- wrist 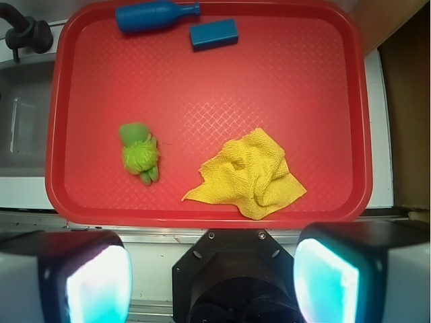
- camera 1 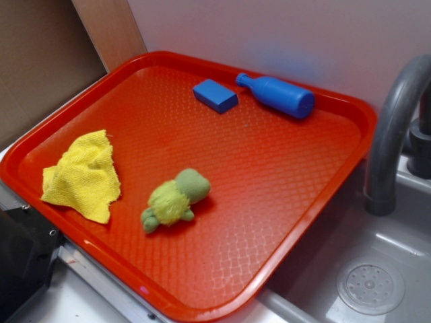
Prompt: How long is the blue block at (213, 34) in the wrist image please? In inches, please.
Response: 2.5

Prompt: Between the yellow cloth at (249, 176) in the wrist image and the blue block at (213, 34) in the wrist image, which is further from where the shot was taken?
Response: blue block

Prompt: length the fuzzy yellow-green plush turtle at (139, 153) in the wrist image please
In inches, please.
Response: 3.1

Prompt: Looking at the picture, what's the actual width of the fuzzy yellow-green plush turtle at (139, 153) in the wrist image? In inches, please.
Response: 1.8

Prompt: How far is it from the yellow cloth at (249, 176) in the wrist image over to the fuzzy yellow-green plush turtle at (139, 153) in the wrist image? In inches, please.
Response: 5.2

